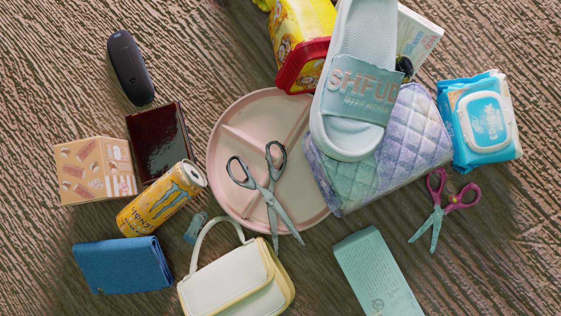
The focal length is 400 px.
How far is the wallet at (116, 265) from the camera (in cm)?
63.1
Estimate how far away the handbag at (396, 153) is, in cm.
57.5
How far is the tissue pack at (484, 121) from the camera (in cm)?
58.2
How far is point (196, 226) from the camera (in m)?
0.638
